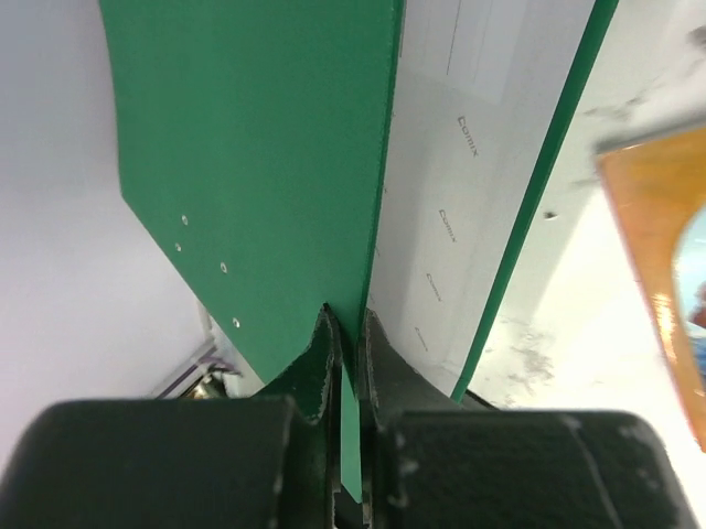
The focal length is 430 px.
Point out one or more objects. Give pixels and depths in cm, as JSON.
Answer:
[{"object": "green binder", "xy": [254, 165], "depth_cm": 16.4}]

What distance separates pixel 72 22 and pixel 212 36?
21.1 centimetres

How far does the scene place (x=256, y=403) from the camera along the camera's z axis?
35 millimetres

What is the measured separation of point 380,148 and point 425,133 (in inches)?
5.29

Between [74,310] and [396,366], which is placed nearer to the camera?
[396,366]

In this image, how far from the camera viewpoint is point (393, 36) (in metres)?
0.091

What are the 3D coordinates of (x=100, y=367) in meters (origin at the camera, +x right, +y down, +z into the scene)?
(-0.311, 0.122, 0.516)

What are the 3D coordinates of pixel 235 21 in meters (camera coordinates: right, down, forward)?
(-0.042, -0.084, 0.147)

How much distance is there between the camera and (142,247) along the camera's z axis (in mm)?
473

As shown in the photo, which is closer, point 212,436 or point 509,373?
point 212,436

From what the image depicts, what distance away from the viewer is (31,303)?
15.40 inches

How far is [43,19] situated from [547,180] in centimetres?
33.2

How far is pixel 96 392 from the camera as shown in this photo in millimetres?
532

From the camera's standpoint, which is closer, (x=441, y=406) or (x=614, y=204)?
(x=441, y=406)

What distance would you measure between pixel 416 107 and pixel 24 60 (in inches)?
10.52

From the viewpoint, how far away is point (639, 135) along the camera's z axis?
179mm

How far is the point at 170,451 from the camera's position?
32 millimetres

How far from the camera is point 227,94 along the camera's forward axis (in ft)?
0.547
